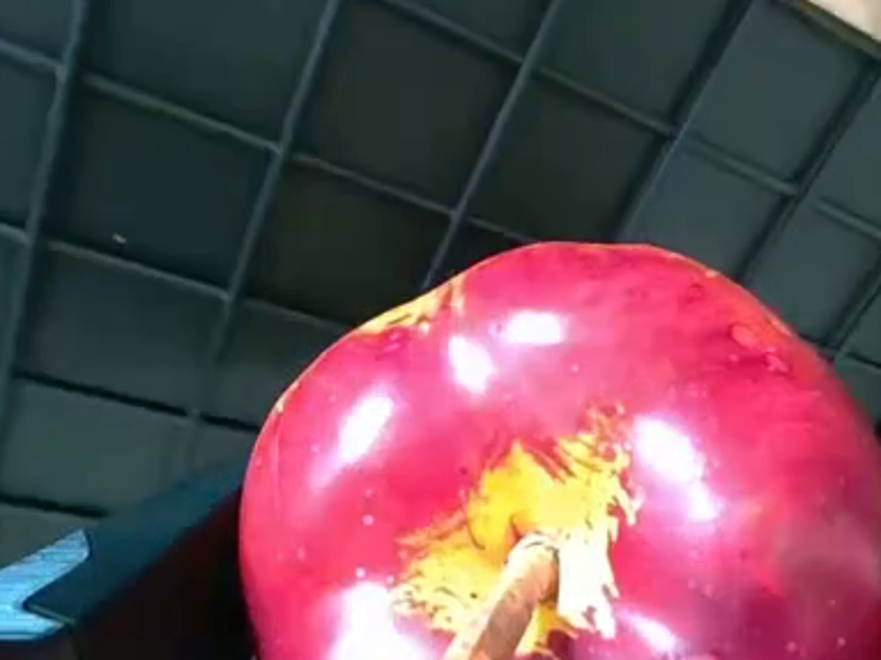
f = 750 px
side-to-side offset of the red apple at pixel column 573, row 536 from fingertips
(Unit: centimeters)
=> left: 0.4
